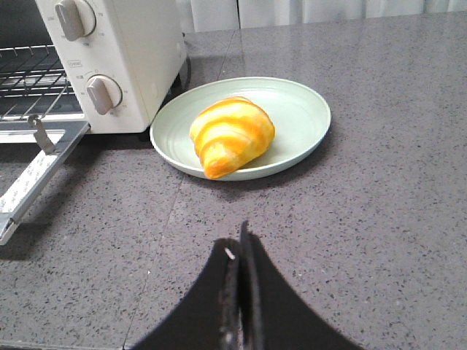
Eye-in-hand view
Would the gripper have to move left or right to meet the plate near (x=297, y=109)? right
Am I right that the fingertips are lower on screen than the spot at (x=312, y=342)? nope
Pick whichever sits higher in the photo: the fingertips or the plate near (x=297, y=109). the plate near (x=297, y=109)
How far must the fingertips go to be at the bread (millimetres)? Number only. 211
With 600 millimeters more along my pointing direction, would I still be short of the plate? nope
